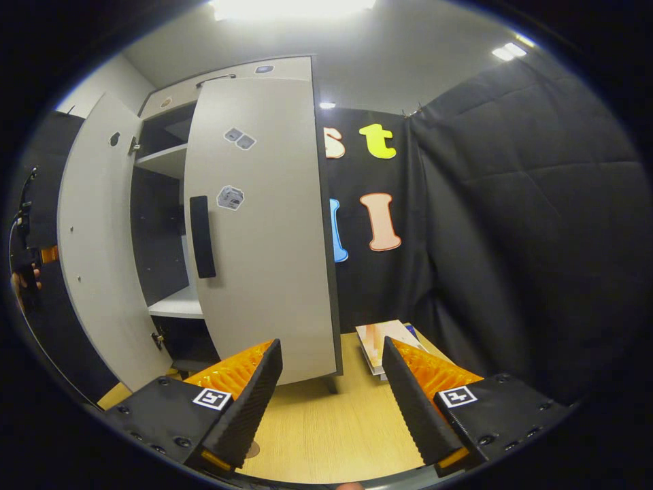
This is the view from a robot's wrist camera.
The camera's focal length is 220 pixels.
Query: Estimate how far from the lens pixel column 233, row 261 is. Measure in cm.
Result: 39.5 cm
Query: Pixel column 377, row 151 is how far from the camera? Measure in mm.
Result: 1103 mm
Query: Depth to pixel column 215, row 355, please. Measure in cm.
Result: 53.3 cm
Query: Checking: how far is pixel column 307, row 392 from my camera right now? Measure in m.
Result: 0.527 m
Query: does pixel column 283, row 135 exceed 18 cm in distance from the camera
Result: yes
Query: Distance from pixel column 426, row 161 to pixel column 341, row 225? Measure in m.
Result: 0.674 m
